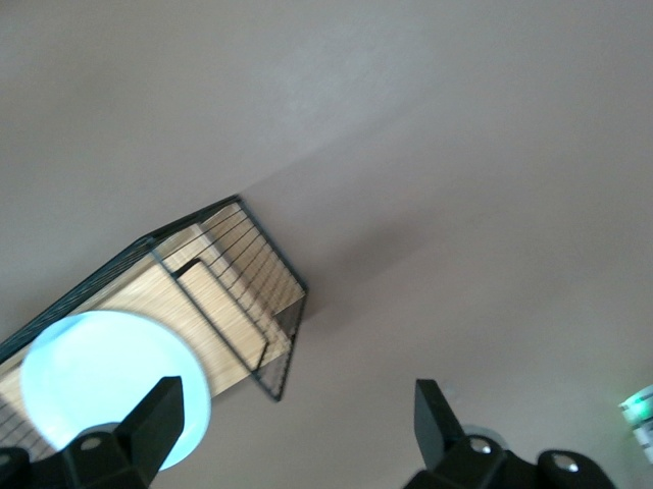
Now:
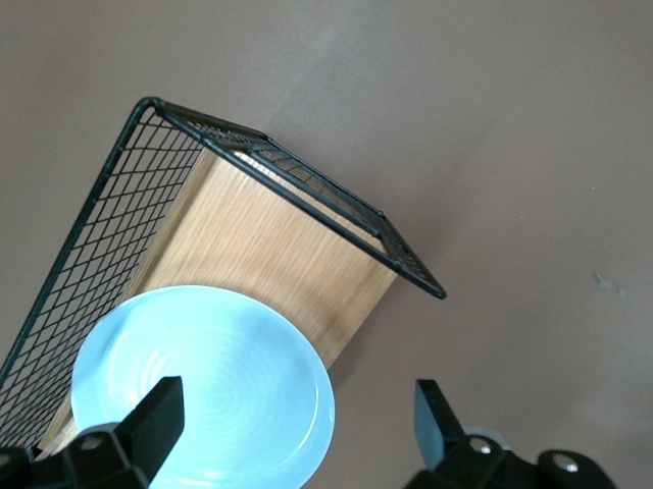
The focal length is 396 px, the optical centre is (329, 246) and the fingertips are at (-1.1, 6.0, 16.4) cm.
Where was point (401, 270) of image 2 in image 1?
[256, 373]
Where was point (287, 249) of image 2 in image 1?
[211, 314]
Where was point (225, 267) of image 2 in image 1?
[167, 309]
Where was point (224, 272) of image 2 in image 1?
[165, 312]
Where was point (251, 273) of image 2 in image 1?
[183, 319]
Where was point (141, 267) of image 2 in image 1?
[108, 288]
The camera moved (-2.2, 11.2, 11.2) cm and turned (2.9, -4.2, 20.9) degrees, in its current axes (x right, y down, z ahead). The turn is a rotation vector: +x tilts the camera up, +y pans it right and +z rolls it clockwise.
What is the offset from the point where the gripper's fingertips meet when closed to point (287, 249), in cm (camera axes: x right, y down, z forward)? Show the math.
In image 1: (211, 314)
Lens distortion: small
Without the rotation = (211, 314) rotated by (-2.9, 4.2, -20.9) degrees = (275, 366)
Disparity in y = 366 − 249 = 117 px
Pixels from centre = 366 − 246 = 120 px
Depth = (focal length × move down − pixels from centre × move ahead) / disparity = (396 × 11.2 − 120 × 11.2) / 117 = (4435.2 − 1344) / 117 = 3091.2 / 117 = 26.4 cm
Right of the camera = (x − centre x) × depth / focal length = (287 − 329) × 26.4 / 396 = -2.8 cm
Down from the camera = (y − centre y) × depth / focal length = (249 − 246) × 26.4 / 396 = 0.2 cm
Offset = (right, down, depth) − fingertips = (-2.8, 0.2, 26.4) − (-1.1, 6.0, 16.4) = (-1.7, -5.8, 10.0) cm
Would the fingertips close on that exact spot? no
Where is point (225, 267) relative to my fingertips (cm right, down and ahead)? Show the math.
In image 1: (167, 309)
Lens distortion: small
Without the rotation = (167, 309) rotated by (-2.9, 4.2, -20.9) degrees = (233, 376)
Disparity in y = 376 − 267 = 109 px
Pixels from centre = 376 − 246 = 130 px
Depth = (focal length × move down − pixels from centre × move ahead) / disparity = (396 × 11.2 − 130 × 11.2) / 109 = (4435.2 − 1456) / 109 = 2979.2 / 109 = 27.3 cm
Right of the camera = (x − centre x) × depth / focal length = (225 − 329) × 27.3 / 396 = -7.2 cm
Down from the camera = (y − centre y) × depth / focal length = (267 − 246) × 27.3 / 396 = 1.4 cm
Offset = (right, down, depth) − fingertips = (-7.2, 1.4, 27.3) − (-1.1, 6.0, 16.4) = (-6.1, -4.6, 10.9) cm
Would the fingertips close on that exact spot? no
